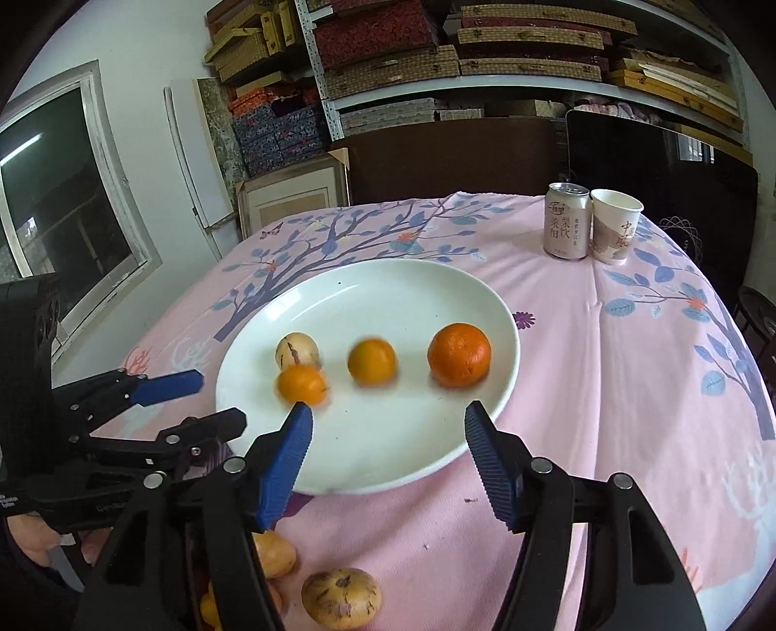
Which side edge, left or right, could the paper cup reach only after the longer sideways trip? Left.
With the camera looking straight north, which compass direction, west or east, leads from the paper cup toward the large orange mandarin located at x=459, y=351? West.
